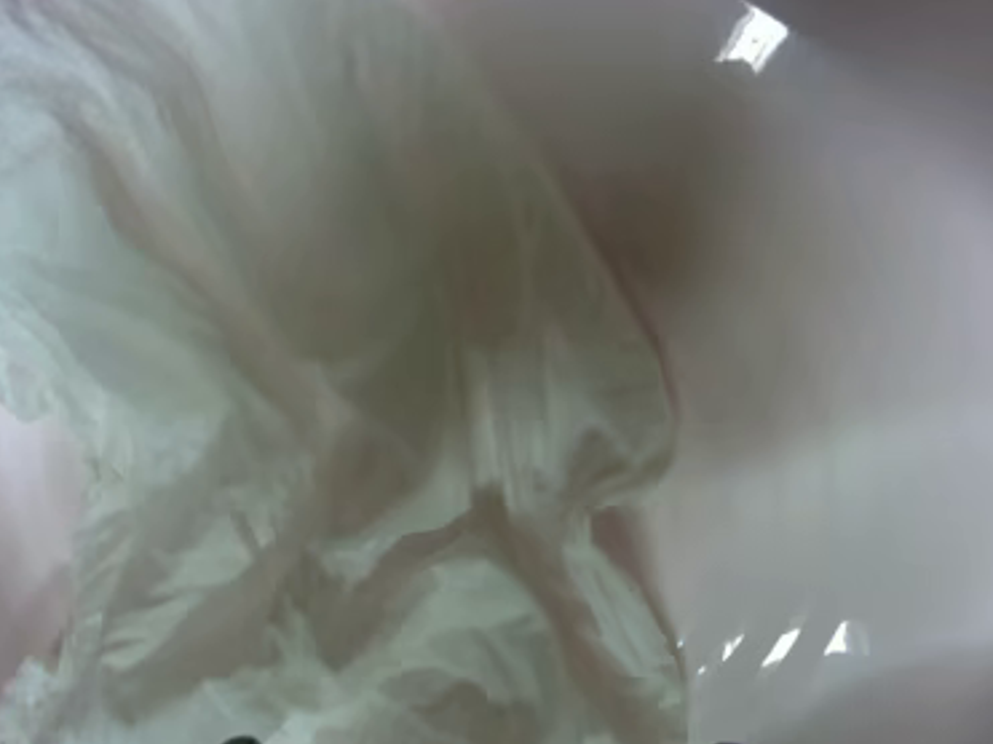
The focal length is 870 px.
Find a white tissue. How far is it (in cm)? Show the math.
Position in the image: (306, 314)
Opposite edges: (90, 478), (665, 462)
Span in pixels = √((665 − 90)² + (478 − 462)²) = 575 px
Real span ≈ 8.4 cm
Distance = focal length × real span ÷ span in pixels = 870 × 8.4 ÷ 575 = 12.7 cm
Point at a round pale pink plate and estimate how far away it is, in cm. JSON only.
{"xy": [889, 175], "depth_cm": 10.2}
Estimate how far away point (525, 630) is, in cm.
12.3
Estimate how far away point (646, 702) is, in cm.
13.0
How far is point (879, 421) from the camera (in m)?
0.116
